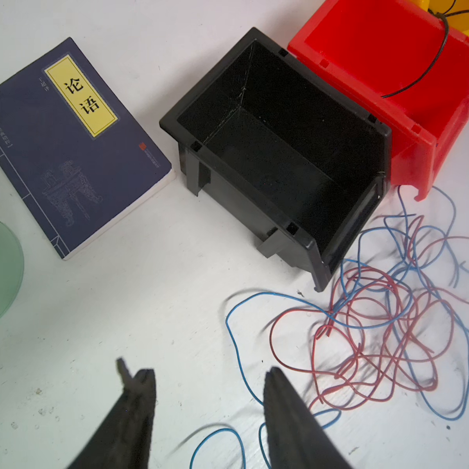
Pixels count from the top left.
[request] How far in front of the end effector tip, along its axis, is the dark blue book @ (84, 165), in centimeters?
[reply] 19.2 centimeters
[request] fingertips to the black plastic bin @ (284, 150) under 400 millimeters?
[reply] yes
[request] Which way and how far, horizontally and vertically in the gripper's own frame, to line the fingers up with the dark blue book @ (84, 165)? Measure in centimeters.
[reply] left by 12.2 centimeters / up by 2.6 centimeters
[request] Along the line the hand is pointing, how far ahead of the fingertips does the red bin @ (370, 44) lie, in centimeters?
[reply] 28.4 centimeters
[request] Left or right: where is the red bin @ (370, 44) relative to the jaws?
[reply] right
